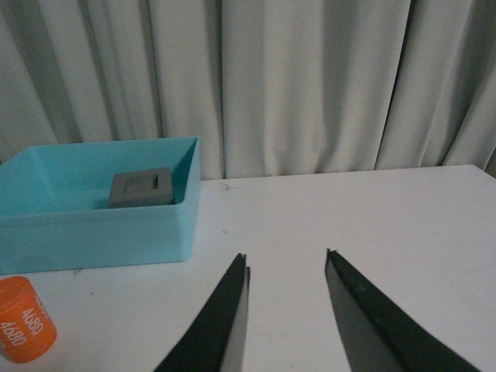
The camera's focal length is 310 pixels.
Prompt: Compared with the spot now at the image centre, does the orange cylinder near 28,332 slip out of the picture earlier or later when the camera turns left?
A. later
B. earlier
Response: A

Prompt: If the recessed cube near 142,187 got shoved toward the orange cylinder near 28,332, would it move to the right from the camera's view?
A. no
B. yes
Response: A

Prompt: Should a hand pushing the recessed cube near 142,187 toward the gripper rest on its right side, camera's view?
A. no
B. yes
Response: A

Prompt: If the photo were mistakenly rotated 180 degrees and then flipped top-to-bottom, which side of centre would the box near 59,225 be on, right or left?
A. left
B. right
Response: B

